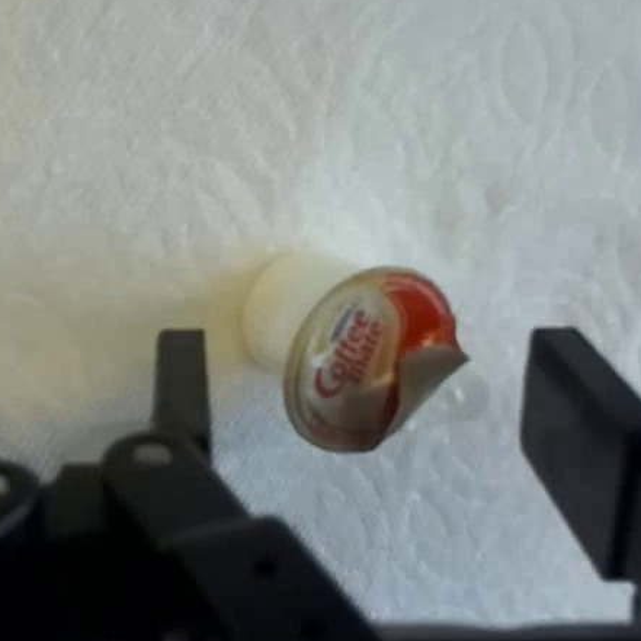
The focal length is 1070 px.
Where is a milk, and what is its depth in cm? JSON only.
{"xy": [355, 356], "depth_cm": 17.1}
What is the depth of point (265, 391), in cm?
20.7
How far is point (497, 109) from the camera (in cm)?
20.9
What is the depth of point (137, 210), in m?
0.181
